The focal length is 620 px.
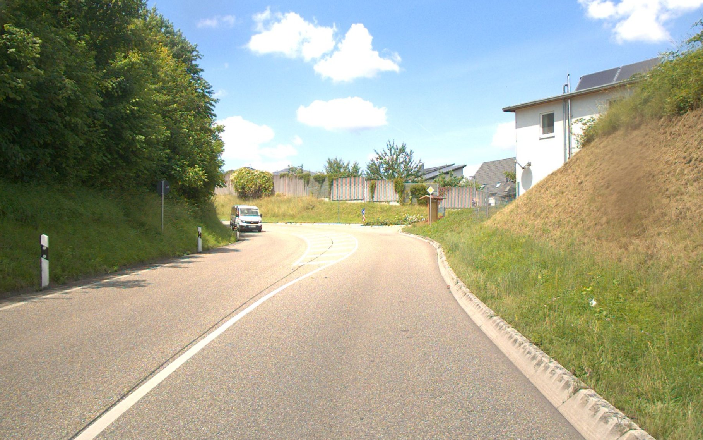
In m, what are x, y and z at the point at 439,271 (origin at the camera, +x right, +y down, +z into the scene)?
(2.53, 1.42, 17.94)

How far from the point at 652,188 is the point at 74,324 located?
10.3 metres

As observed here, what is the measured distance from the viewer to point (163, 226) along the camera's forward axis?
25.4 metres

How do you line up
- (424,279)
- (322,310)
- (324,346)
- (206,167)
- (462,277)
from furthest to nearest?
(206,167)
(424,279)
(462,277)
(322,310)
(324,346)

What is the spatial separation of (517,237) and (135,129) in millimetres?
15207

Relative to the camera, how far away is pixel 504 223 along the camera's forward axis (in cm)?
2128

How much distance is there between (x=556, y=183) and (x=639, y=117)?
3410mm

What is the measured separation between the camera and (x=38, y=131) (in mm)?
18333

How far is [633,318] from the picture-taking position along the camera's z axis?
7248 mm

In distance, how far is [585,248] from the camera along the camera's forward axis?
11.2 meters

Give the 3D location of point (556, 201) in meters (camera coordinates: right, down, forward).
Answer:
(5.70, -0.48, 17.30)

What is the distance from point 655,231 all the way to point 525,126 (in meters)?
24.0

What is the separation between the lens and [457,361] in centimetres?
665

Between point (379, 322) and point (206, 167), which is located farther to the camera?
point (206, 167)

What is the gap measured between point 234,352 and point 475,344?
115 inches

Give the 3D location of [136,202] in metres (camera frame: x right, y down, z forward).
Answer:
(-9.31, -0.72, 27.18)

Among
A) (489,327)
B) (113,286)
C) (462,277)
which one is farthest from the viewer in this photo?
(462,277)

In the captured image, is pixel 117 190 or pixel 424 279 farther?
pixel 117 190

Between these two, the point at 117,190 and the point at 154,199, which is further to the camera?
the point at 154,199

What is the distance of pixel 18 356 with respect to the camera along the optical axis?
21.8ft

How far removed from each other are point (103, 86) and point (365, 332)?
61.3 ft

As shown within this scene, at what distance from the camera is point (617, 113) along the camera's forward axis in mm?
18356

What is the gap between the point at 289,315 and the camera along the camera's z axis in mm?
9745
